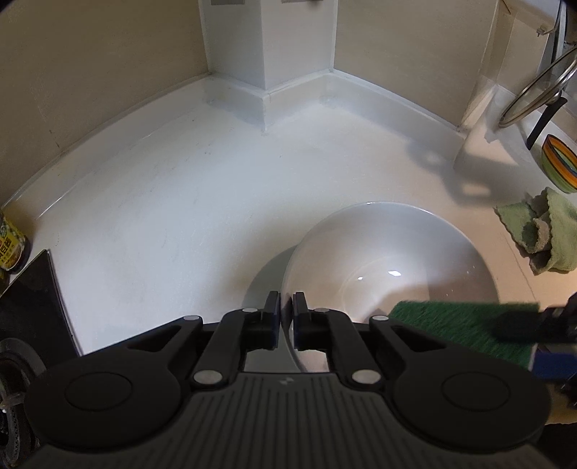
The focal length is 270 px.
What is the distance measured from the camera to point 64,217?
29.0 centimetres

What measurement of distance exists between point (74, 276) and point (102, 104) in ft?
0.823

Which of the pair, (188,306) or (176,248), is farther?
(176,248)

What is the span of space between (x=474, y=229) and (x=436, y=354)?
0.941ft

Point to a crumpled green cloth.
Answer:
(541, 231)

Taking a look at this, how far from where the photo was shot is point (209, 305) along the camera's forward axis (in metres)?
0.231

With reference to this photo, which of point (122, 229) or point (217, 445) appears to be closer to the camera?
point (217, 445)

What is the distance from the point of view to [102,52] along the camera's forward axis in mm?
239

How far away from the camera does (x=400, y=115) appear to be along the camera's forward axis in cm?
35.2

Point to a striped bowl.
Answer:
[561,168]

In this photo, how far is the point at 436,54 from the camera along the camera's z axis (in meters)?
0.252

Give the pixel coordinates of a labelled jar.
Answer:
(11, 242)

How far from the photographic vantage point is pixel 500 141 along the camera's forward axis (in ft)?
1.312

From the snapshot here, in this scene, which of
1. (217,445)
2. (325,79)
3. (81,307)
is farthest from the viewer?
(325,79)

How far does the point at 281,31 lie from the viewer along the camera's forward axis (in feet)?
0.922

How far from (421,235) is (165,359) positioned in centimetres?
18.9

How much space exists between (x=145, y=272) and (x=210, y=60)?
14.21 inches

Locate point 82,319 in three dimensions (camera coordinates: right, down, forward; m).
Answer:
(-0.219, 0.080, 0.215)

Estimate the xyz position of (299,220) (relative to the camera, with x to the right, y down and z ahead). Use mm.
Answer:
(9, -23, 284)

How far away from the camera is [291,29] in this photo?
289 millimetres

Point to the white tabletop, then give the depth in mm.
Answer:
[162, 217], 286 mm

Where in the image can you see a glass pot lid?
(534, 94)
